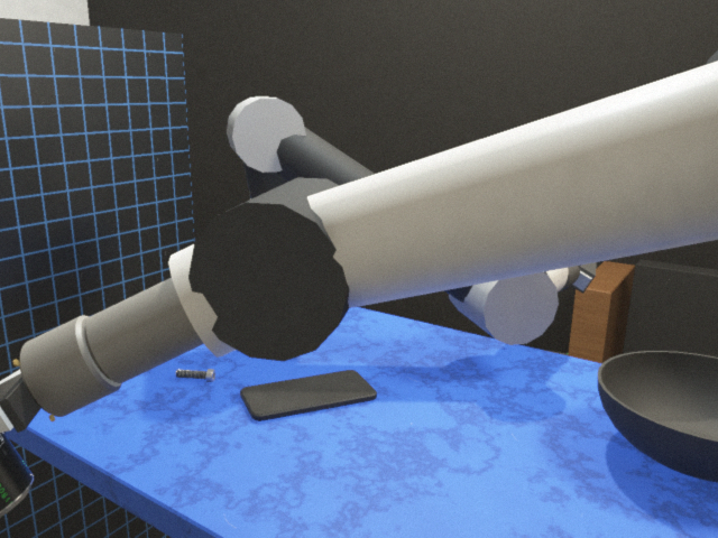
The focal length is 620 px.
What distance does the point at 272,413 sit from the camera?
2.087 ft

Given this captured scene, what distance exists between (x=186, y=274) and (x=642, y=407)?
50.3 centimetres

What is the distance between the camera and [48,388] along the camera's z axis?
0.37 meters

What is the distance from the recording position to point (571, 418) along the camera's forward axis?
2.163 ft

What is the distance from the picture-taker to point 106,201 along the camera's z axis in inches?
38.79

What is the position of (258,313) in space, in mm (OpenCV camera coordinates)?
(-60, 26, 365)

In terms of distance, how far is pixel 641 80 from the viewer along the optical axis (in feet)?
8.53

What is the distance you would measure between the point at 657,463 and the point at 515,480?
0.459 feet

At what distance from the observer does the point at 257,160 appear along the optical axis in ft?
2.54

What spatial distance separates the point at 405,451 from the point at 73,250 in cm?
64.4

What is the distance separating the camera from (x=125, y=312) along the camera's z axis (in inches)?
15.14

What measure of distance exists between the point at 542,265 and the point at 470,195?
49 mm

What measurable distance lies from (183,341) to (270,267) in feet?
0.27

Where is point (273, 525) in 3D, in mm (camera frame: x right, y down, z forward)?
(-68, 202, 483)

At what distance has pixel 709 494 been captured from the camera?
1.781 ft

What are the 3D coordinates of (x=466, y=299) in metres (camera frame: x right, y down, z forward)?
(0.127, 0.037, 0.746)

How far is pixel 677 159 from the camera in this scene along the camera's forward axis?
257 mm
